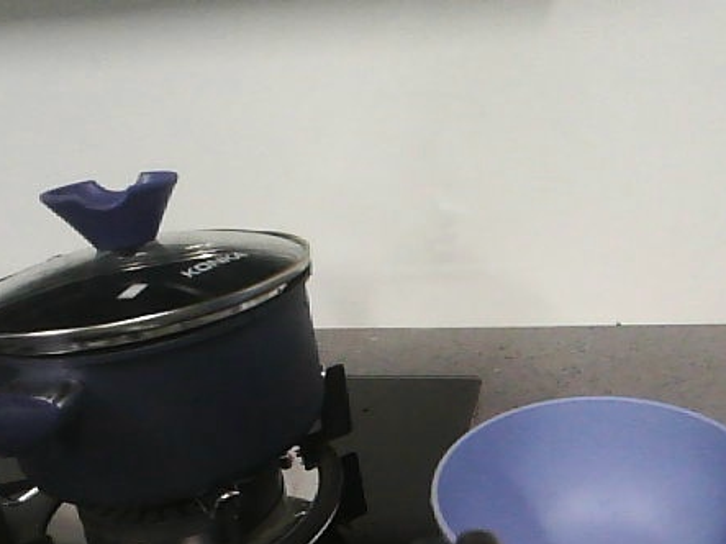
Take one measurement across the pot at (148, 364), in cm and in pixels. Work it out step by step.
Actual size ≈ 15.0 cm
Opposite edges: (125, 190), (125, 505)
Apparent size = 505 − 190 = 315 px
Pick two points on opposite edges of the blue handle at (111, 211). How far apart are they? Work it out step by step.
Actual size ≈ 2.8 cm
Opposite edges: (108, 190), (117, 249)
Apparent size = √((117 − 108)² + (249 − 190)²) = 60 px
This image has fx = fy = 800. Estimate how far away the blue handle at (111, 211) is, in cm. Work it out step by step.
Distance from the camera = focal length × actual size / apparent size = 800 × 2.8 / 60 = 37.3 cm
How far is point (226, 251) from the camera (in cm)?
40.8
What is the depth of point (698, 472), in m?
0.401
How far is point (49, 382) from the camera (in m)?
0.342
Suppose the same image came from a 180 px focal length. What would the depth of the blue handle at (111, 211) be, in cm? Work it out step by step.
Distance from the camera = focal length × actual size / apparent size = 180 × 2.8 / 60 = 8.4 cm
